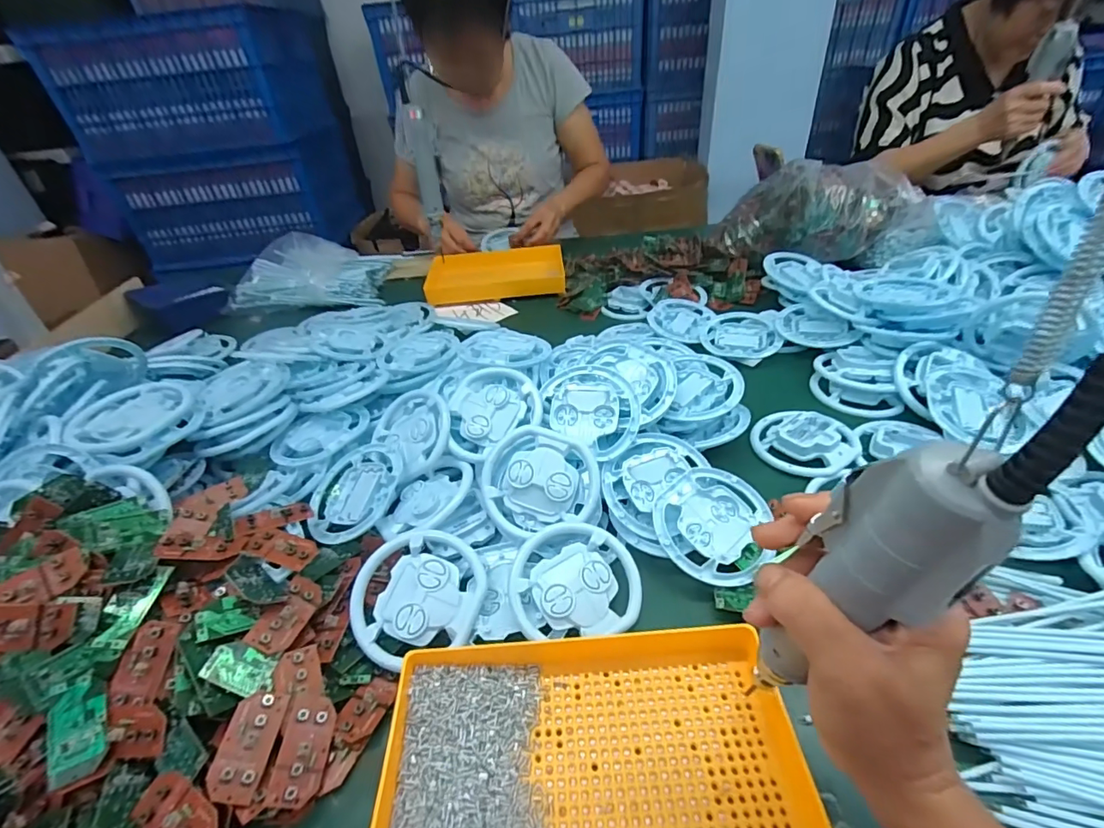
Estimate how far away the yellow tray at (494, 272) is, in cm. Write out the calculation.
Endpoints: (424, 282), (564, 269)
Real size: about 25.8 cm
Size in the image = sqrt((564 - 424)^2 + (282 - 269)^2) = 141 px
Focal length: about 500 px
Distance = focal length * real size / size in the image = 500 * 25.8 / 141 = 91.5 cm
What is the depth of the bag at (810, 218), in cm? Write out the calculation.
Endpoints: (721, 221), (933, 232)
Real size: about 33.6 cm
Size in the image = sqrt((933 - 721)^2 + (232 - 221)^2) = 212 px
Distance = focal length * real size / size in the image = 500 * 33.6 / 212 = 79.2 cm
